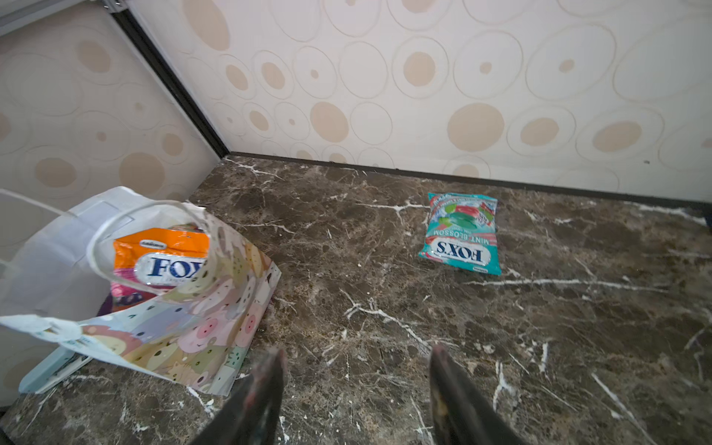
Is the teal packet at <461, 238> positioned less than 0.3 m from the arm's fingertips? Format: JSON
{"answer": false}
